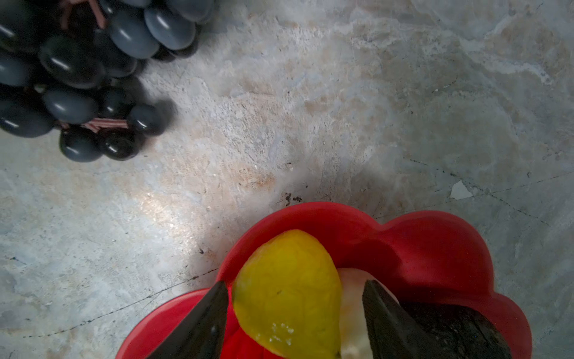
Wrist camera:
If the robot shifts sideways to the camera's left, does it go away from or toward the fruit bowl at (425, 253)?
away from
If this picture were projected onto a translucent screen, which side would the fruit bowl at (425, 253) be on for someone watching from behind it: left or right?
left
